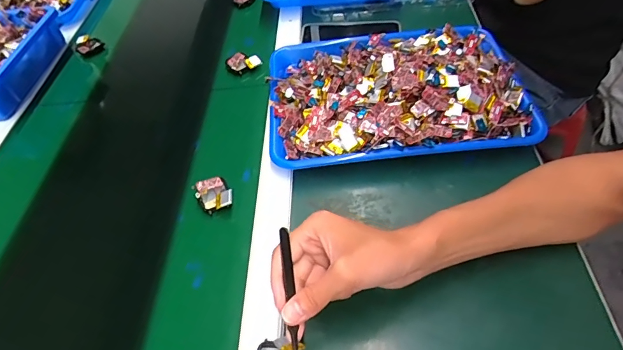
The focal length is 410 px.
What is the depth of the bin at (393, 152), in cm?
54.9
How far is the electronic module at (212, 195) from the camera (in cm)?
49.5
